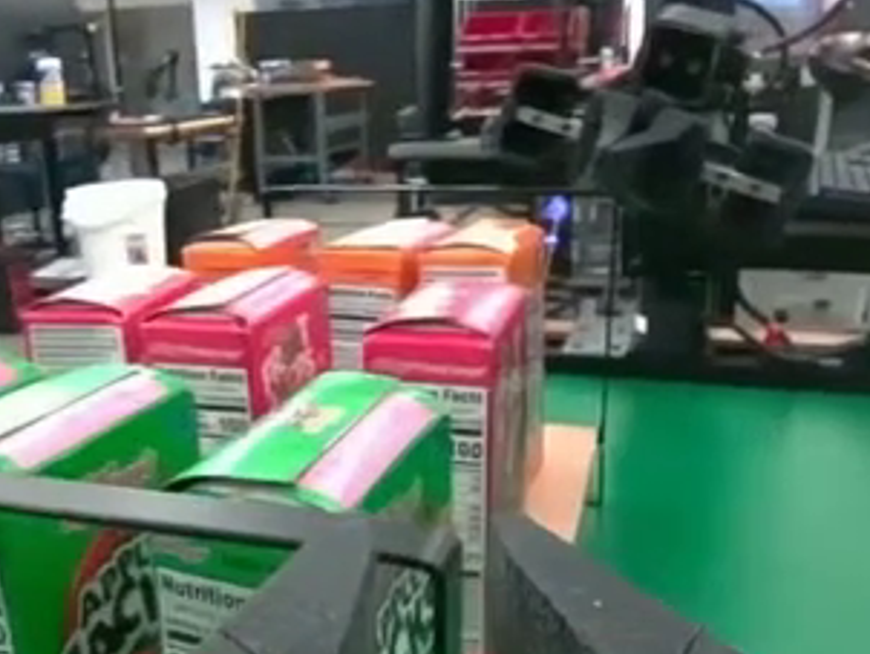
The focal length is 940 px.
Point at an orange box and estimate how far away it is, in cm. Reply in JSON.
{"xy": [254, 246], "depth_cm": 43.6}
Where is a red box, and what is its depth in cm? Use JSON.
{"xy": [240, 338], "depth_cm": 30.6}
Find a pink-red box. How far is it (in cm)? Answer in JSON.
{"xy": [82, 327], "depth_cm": 32.8}
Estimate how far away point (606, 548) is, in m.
0.49
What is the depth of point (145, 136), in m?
4.95
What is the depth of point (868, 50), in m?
3.47
